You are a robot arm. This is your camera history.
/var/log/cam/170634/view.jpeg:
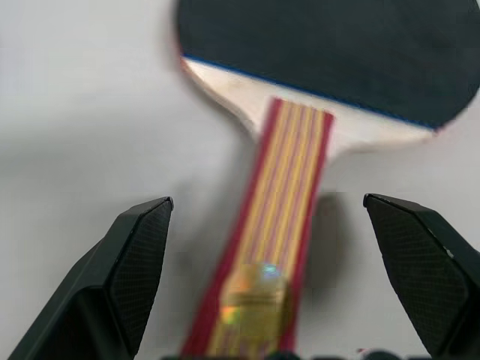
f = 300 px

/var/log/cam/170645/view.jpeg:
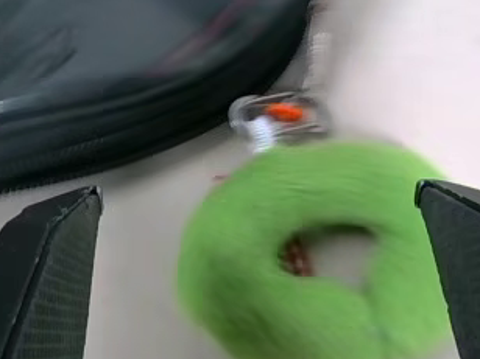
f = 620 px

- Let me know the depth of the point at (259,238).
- 5.5 inches
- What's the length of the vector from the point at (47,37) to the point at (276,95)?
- 2.4 inches
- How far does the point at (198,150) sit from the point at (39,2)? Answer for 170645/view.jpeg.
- 2.3 inches
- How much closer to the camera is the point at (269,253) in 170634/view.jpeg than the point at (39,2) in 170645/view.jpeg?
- 2.6 inches
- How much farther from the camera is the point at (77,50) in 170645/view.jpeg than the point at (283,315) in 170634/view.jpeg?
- 2.7 inches
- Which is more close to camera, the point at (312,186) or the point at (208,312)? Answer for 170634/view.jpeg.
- The point at (208,312)
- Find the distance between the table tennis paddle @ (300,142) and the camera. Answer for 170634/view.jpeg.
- 4.7 inches
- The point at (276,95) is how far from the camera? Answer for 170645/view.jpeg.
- 6.4 inches
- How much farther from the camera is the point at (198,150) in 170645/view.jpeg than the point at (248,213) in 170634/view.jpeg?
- 2.5 inches
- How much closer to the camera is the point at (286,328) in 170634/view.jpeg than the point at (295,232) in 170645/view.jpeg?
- 2.4 inches
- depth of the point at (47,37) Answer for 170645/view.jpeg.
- 6.0 inches
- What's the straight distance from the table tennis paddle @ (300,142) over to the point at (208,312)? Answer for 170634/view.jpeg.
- 2.8 inches
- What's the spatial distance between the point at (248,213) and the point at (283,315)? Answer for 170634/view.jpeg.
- 1.3 inches
